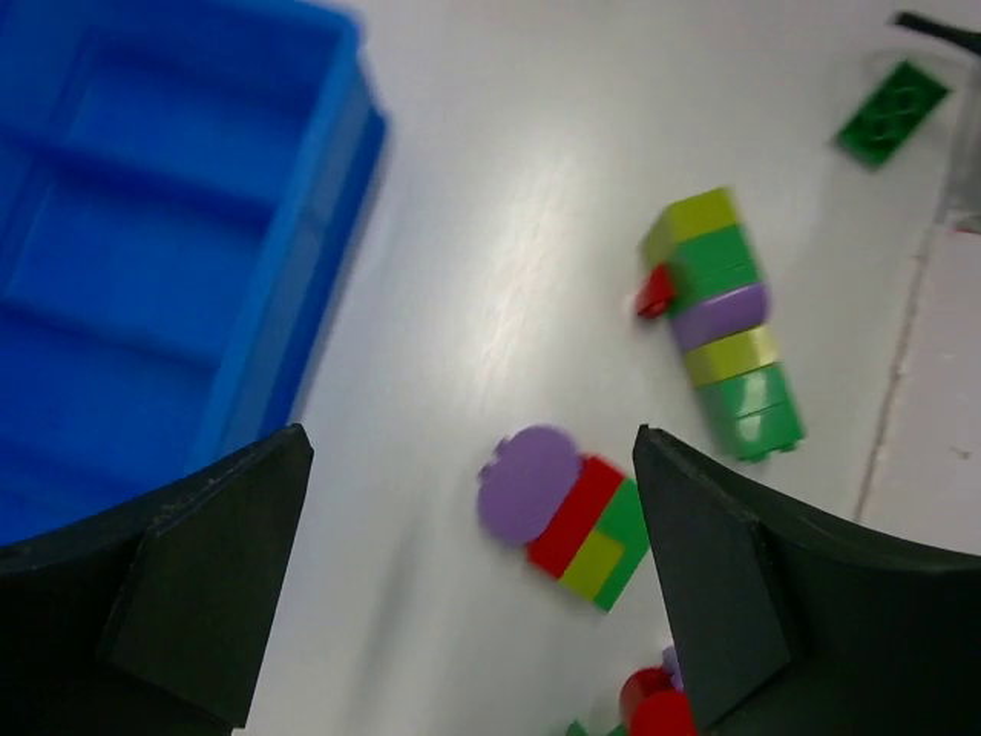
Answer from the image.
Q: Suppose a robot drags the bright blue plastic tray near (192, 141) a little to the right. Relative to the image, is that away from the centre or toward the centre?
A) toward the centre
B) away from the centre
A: A) toward the centre
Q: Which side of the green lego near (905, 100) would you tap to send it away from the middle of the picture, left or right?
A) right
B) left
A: B) left
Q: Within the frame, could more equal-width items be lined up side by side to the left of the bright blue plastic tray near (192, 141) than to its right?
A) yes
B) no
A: B) no
